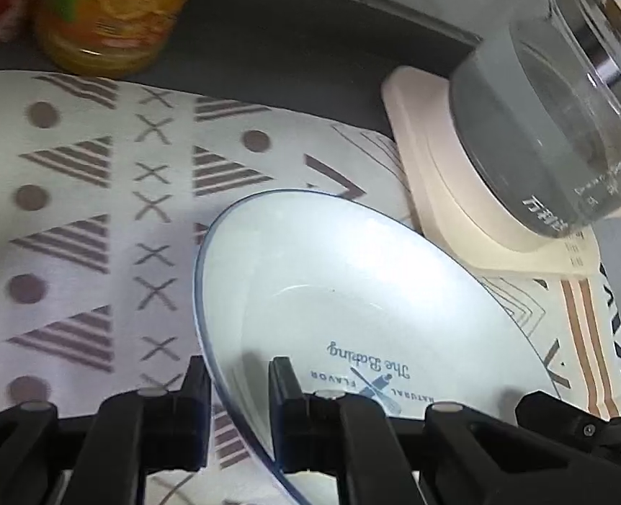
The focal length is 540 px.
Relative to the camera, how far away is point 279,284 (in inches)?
7.54

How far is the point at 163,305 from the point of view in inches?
9.46

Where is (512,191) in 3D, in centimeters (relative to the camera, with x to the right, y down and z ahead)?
(12.6, -3.7, 31.5)

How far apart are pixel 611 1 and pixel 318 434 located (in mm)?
260

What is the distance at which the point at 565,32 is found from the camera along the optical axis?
0.848 feet

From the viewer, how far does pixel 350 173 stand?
33.2cm

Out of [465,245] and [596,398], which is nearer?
[465,245]

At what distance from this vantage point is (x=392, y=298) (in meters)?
0.21

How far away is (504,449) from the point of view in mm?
88

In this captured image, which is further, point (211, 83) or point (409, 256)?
point (211, 83)

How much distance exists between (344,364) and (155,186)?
139 mm

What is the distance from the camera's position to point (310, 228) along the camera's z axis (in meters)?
0.21

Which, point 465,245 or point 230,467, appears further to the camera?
point 465,245

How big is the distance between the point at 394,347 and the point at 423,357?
1.4 cm

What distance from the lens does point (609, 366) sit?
429mm

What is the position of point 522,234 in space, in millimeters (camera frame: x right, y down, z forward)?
(142, -11, 338)

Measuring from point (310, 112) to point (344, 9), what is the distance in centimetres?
9.0

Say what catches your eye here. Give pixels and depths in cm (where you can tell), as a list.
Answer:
- white plate [343,288]: 20.7 cm
- glass kettle [581,122]
